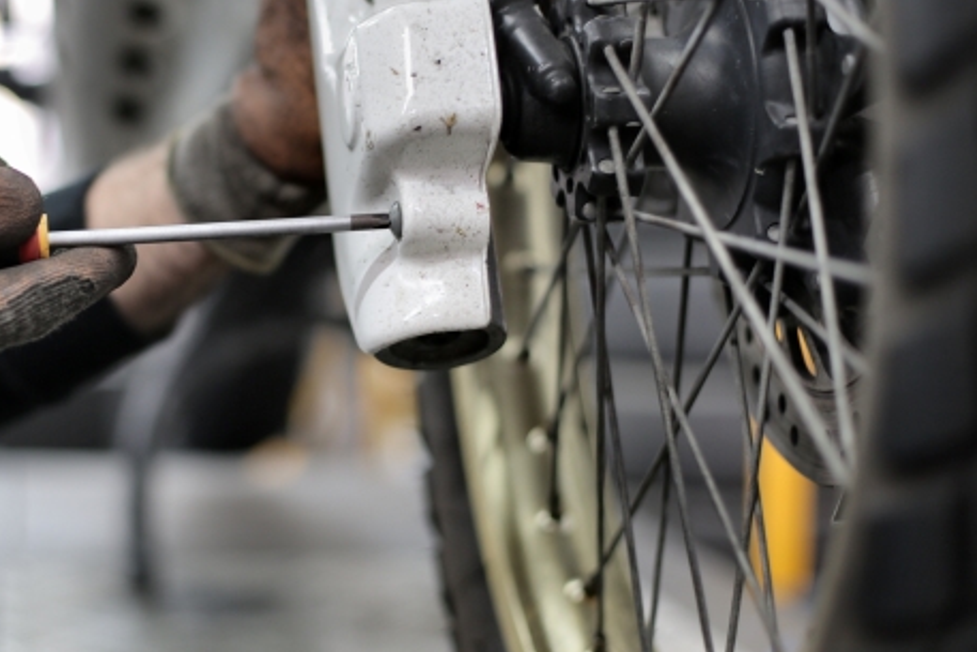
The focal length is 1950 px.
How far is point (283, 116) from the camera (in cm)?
83.4
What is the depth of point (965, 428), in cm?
47.6
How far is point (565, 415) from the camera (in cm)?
87.8
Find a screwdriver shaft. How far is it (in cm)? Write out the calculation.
Position in the image: (212, 229)
Edges: (50, 238), (388, 221)
Size in pixels = sqrt((388 - 50)^2 + (238 - 221)^2) = 338 px
Physical size ≈ 12.2 cm
Distance from the camera = focal length * physical size / size in pixels = 1950 * 12.2 / 338 = 70.4 cm
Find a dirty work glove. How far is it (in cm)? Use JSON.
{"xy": [264, 95], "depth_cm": 84.2}
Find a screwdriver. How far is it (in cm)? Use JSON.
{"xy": [131, 234], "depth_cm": 69.7}
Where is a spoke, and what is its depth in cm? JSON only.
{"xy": [663, 400], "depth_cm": 67.9}
